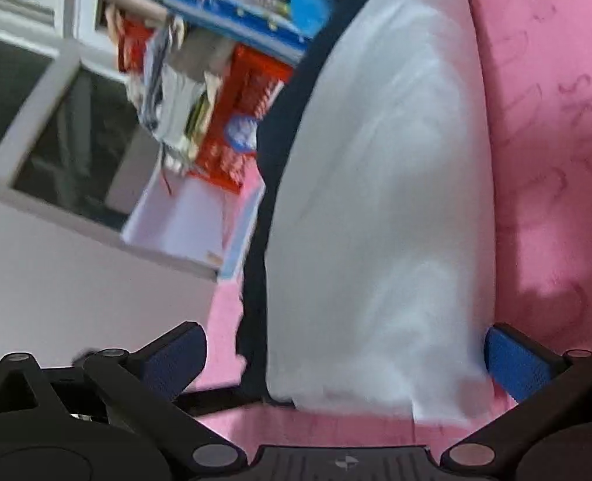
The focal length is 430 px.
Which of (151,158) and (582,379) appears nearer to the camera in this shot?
(582,379)

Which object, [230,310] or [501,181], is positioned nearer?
[501,181]

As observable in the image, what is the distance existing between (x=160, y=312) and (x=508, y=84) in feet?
2.37

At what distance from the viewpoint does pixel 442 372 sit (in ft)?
0.40

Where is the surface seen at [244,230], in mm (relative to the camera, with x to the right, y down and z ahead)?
(-87, -16, 734)

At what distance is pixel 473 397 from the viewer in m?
0.12

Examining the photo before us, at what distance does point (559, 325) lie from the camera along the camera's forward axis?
0.427 feet

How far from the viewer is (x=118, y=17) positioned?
0.74 metres

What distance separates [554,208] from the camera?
0.486 feet

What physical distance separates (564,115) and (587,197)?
44 millimetres

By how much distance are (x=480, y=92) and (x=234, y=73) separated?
0.52 metres

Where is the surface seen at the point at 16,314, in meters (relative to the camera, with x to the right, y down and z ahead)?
(-0.507, 0.135, 0.665)

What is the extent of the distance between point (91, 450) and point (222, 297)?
69.4cm

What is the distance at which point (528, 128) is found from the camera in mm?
175

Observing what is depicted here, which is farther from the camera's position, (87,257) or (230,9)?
(87,257)

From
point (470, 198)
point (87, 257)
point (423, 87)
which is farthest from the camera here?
point (87, 257)

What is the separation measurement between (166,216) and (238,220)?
156 mm

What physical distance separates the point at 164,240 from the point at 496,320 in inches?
29.74

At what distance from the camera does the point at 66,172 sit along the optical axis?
2.707 ft

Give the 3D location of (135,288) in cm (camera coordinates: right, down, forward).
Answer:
(-30.1, 8.9, 78.0)

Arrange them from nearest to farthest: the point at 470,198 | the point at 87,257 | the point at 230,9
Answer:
the point at 470,198
the point at 230,9
the point at 87,257

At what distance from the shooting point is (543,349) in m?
0.10

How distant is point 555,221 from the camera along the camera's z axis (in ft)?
0.48
